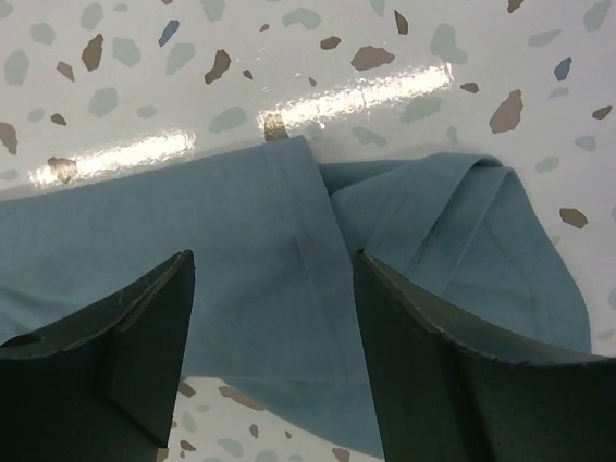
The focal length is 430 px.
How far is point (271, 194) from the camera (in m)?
0.21
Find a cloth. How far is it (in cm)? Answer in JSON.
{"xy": [273, 223], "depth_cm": 21.2}
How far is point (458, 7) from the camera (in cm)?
20.7
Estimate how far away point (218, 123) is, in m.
0.23
